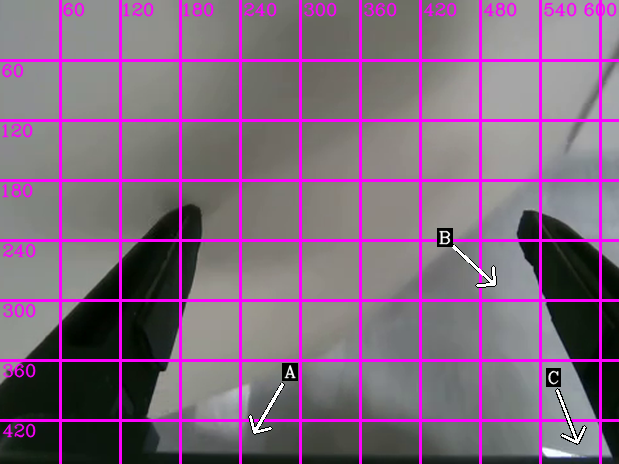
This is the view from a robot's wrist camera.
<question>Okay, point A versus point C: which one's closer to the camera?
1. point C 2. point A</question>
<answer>1</answer>
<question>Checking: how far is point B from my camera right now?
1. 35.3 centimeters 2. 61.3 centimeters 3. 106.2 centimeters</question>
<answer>2</answer>
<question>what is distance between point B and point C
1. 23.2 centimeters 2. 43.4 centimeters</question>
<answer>1</answer>
